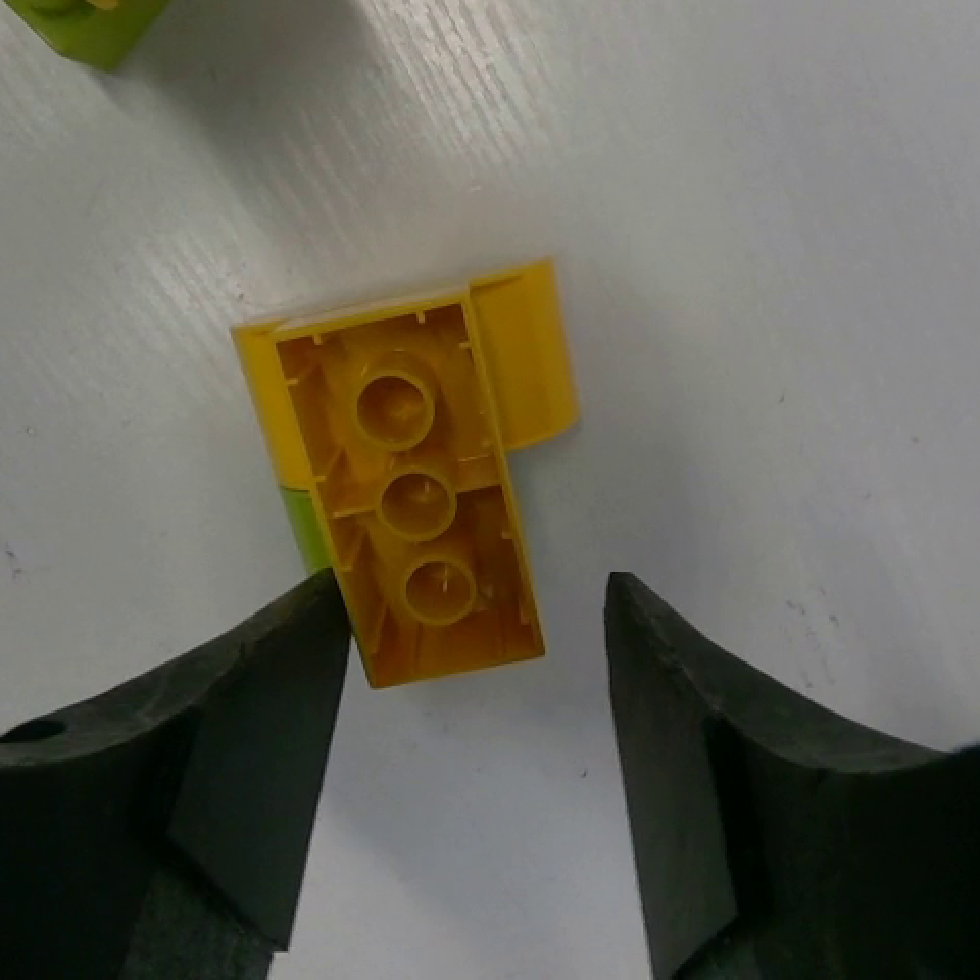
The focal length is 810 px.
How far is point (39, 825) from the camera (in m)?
0.053
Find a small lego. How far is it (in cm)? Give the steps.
Location: (395, 403)
Edge pixels: (392, 300), (470, 667)
Span in pixels = sqrt((470 - 392)**2 + (667 - 300)**2) = 375 px
Real span ~ 6.6 cm
Distance = focal length * real span / span in pixels = 810 * 6.6 / 375 = 14.3 cm
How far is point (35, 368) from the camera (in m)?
0.159
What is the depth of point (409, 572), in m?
0.142
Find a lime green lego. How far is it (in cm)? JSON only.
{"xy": [94, 31], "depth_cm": 12.4}
